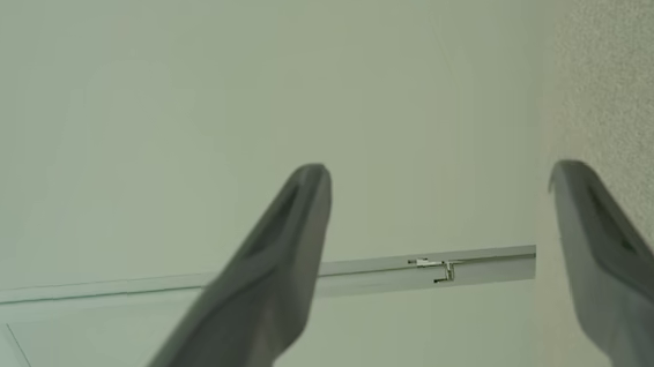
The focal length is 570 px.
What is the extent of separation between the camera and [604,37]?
23.8 centimetres

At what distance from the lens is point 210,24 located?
68.9 cm

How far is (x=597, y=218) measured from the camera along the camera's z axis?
0.084 m

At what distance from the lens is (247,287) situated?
8.1 cm

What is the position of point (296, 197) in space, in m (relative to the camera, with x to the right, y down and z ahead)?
(-0.005, 0.002, 0.097)

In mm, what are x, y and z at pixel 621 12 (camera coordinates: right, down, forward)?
(123, -72, 219)

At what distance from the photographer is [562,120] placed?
313 mm

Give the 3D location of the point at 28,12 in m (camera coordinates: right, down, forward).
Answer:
(-0.340, -0.199, 0.701)

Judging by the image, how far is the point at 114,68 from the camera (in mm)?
726

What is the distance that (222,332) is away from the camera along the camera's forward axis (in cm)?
7.5

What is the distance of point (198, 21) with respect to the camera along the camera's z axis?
2.258 ft

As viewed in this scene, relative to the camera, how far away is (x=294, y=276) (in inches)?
3.37
